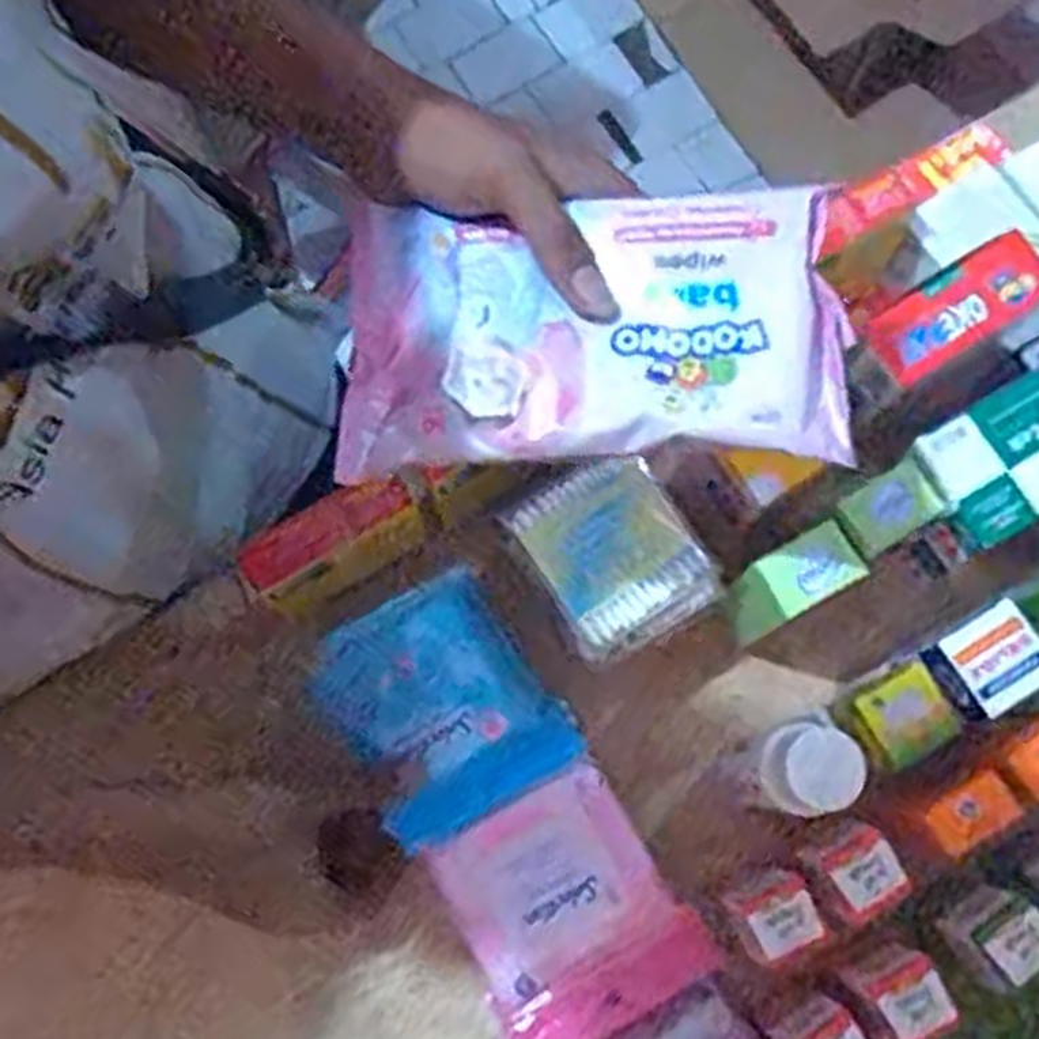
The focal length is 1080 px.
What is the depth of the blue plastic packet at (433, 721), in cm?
53.4
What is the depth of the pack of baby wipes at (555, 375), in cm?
39.6
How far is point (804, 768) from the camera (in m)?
0.45
